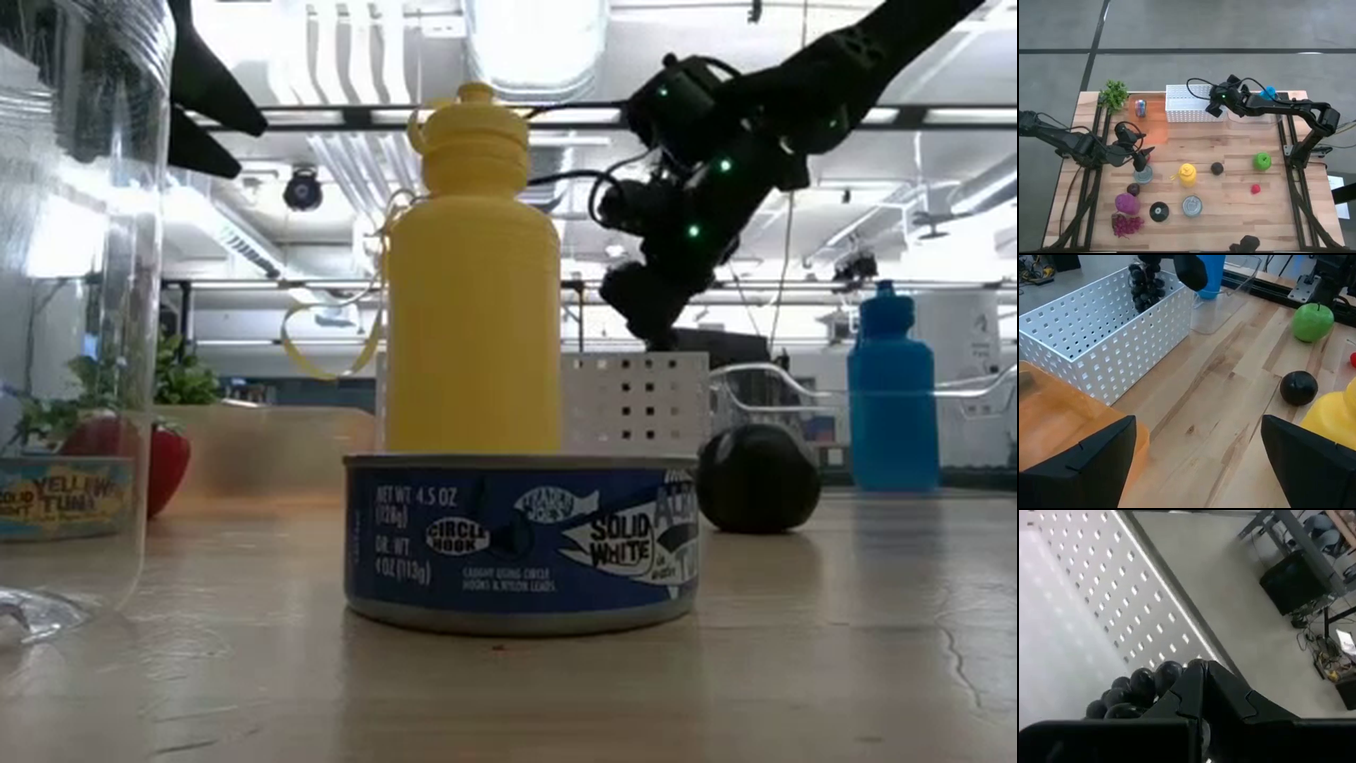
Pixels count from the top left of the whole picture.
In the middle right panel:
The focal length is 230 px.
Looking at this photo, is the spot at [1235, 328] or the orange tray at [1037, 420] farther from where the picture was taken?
The spot at [1235, 328]
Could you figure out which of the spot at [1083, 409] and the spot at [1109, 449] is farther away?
The spot at [1083, 409]
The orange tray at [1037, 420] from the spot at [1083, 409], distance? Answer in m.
0.078 meters
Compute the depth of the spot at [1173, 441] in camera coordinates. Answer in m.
0.335 meters
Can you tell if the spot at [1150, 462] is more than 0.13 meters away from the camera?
Yes
